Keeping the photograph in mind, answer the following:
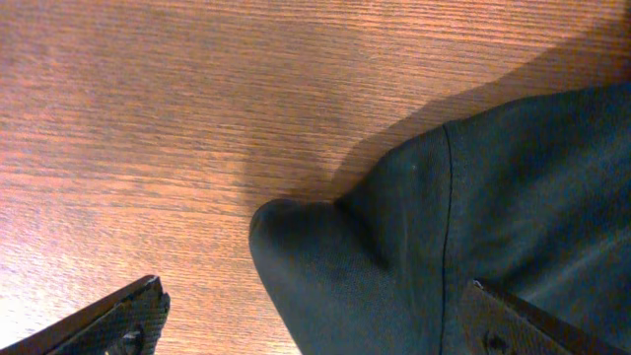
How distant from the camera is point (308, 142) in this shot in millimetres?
170

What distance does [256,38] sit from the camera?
6.70 inches

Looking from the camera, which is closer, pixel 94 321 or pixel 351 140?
pixel 94 321

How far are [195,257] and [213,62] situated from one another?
4.06 inches

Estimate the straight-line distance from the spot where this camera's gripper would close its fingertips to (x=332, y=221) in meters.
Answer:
0.064

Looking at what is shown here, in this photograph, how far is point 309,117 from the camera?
17.0 centimetres

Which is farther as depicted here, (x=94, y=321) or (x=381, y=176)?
(x=381, y=176)

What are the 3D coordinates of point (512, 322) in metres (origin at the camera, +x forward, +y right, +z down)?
(0.072, 0.045, 0.033)

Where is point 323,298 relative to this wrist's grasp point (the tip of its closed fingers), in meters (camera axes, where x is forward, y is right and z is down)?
(0.051, 0.005, 0.021)

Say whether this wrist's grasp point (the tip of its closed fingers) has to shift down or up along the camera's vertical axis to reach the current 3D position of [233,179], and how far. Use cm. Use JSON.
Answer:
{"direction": "up", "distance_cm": 3.3}

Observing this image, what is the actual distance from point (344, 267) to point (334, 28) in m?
0.125

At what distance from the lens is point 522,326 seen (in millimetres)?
69

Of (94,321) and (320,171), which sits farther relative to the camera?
(320,171)

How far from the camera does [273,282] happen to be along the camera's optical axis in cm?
15.0

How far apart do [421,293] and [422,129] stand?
0.085 m

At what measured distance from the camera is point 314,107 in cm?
17.0

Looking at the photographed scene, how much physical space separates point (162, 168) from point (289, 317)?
0.099 meters

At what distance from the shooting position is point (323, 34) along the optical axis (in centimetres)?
17.2

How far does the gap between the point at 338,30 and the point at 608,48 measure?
15.1 cm

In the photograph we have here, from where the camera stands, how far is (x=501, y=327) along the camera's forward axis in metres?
0.076

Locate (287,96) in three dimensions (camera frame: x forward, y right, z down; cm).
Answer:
(17.0, -1.3, -4.3)

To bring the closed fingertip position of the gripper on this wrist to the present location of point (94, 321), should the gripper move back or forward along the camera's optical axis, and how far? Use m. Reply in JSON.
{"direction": "back", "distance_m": 0.029}

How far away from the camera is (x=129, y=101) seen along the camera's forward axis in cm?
16.7

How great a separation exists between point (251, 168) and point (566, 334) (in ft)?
0.455

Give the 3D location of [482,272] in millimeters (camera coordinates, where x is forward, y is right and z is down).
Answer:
(165, 88, 50)
